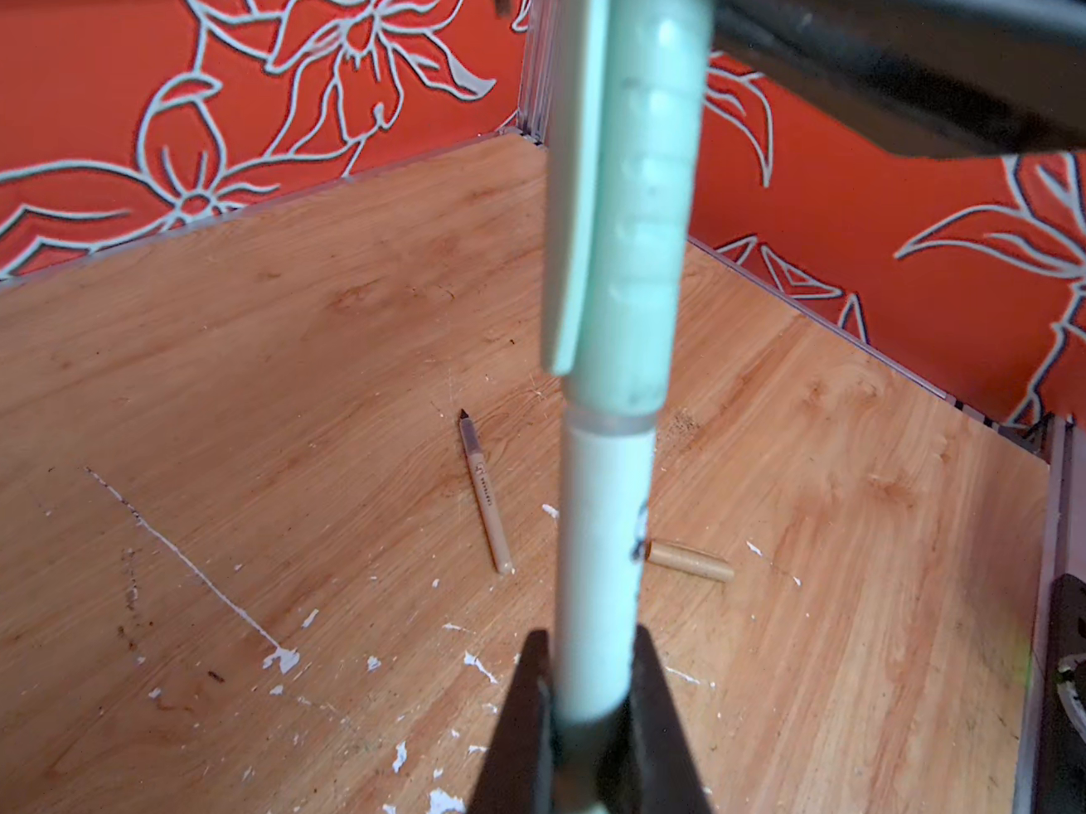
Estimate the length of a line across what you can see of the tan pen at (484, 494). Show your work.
Physical span: about 11.8 cm
Edges: (461, 410), (506, 575)
Apparent span = sqrt((506 - 461)^2 + (575 - 410)^2) = 171 px
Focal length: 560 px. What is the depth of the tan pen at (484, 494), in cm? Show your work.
Depth = focal length * physical span / apparent span = 560 * 11.8 / 171 = 38.6 cm
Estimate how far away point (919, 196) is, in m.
0.582
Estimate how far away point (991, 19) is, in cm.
5.1
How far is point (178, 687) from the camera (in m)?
0.276
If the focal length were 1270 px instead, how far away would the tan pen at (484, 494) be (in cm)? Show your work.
Depth = focal length * physical span / apparent span = 1270 * 11.8 / 171 = 87.6 cm
